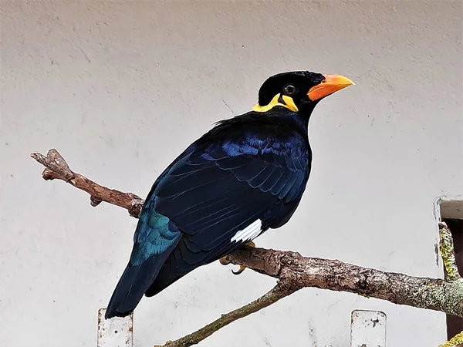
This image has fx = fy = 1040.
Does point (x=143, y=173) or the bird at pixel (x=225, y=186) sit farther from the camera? point (x=143, y=173)
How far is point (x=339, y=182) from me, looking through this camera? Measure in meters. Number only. 1.167
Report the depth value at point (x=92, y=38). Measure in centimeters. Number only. 117.7
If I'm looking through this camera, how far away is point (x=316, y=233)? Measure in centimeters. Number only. 116.0
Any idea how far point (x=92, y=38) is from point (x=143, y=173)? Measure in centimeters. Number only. 16.3
